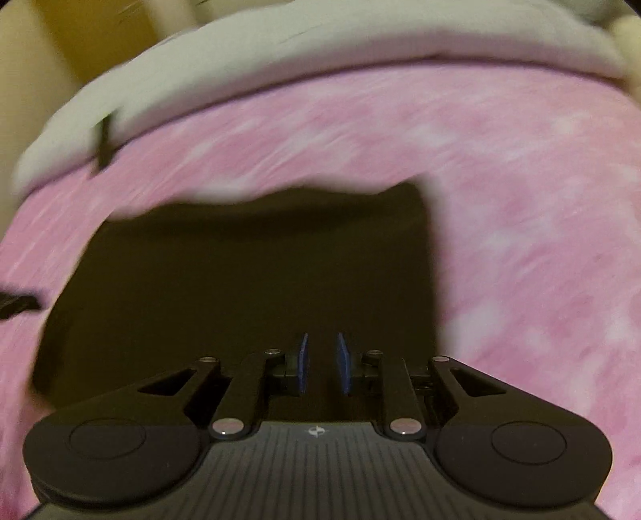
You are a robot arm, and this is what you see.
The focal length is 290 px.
> Quick check: how far is the spot at pixel (255,400) from the spot at pixel (421,43) (m)?
0.579
> I want the one farther from the camera, the spot at pixel (432,168) or the spot at pixel (255,400).
spot at pixel (432,168)
> Pick the farther one: the spot at pixel (403,343) or the spot at pixel (237,218).
spot at pixel (237,218)
> If you stretched a string from the spot at pixel (237,218) straight to the spot at pixel (432,168), how long would it be (m)?
0.215
> Quick one: the spot at pixel (421,43) nearer the lens than the spot at pixel (103,365)? Yes or no?
no
> What depth does the camera see the spot at pixel (435,324) at (m)?
0.211
> I want to know how far the spot at pixel (403,343) is from the spot at pixel (435,324). Use m.
0.029
